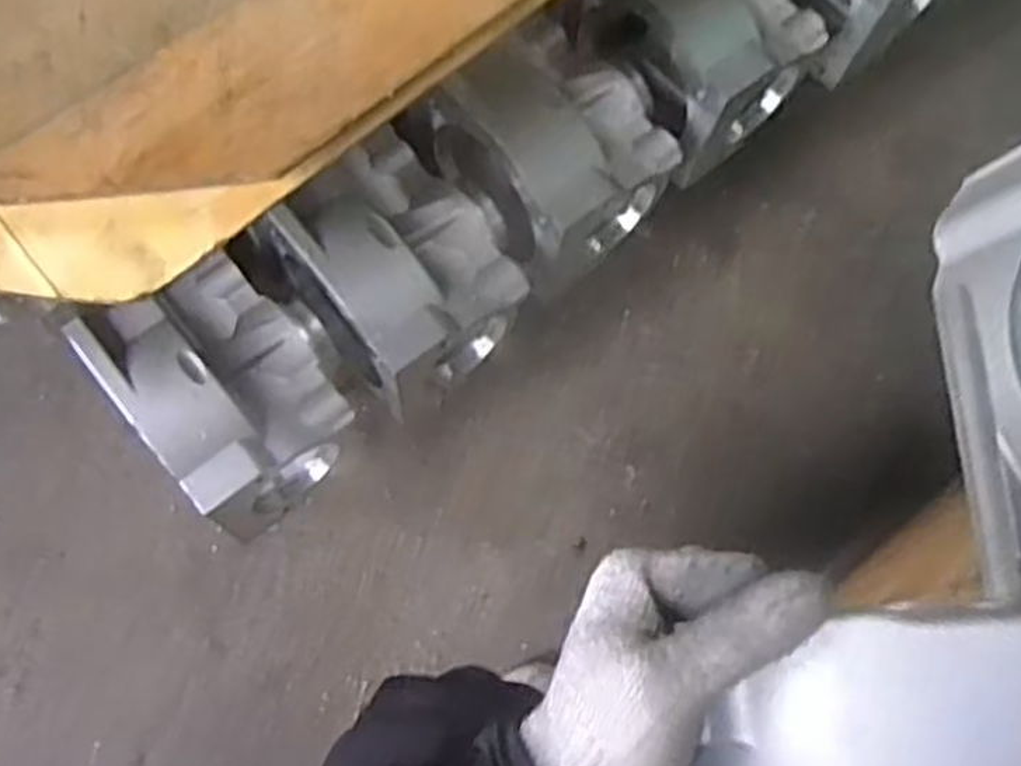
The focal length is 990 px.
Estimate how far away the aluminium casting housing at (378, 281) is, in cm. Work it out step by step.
Opposite edges: (325, 171), (483, 362)
Physical span ≈ 18.6 cm
Apparent span = √((483 - 325)² + (362 - 171)²) = 248 px
Distance from the camera = focal length × physical span / apparent span = 990 × 18.6 / 248 = 74.2 cm
